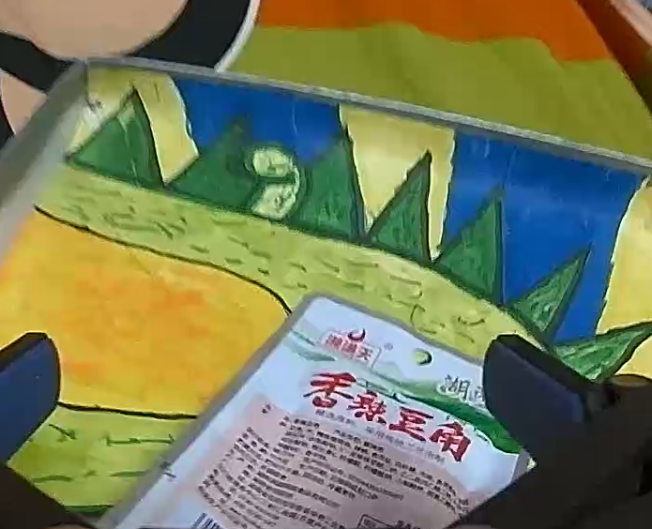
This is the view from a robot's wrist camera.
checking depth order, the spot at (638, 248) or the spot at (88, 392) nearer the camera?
spot at (88, 392)
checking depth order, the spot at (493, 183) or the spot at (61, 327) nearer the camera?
spot at (61, 327)
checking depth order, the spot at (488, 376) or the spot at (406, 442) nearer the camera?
spot at (488, 376)
